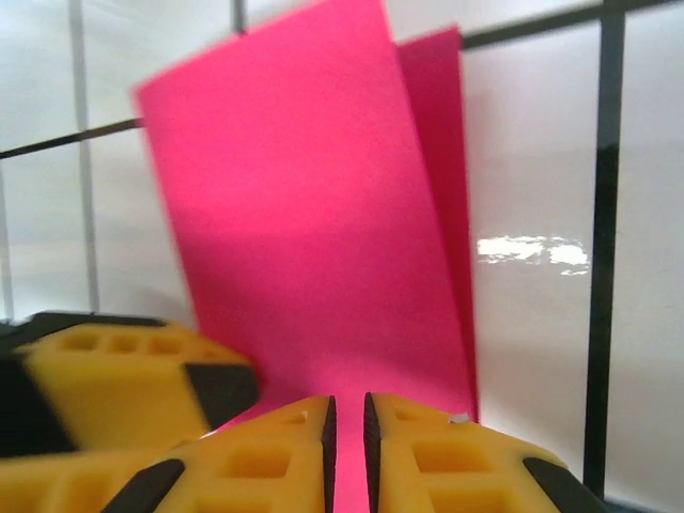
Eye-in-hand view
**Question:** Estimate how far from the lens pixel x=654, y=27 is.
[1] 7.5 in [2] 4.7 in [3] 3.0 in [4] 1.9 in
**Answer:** [3] 3.0 in

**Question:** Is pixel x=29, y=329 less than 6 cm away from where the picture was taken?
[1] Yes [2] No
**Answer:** [2] No

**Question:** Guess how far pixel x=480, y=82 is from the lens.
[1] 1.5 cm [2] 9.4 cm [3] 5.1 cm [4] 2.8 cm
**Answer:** [2] 9.4 cm

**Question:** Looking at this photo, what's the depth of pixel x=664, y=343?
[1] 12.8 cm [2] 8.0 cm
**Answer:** [2] 8.0 cm

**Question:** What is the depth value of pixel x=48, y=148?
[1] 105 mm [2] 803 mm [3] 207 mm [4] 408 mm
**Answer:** [3] 207 mm

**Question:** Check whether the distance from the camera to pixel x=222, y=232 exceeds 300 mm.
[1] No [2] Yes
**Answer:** [1] No

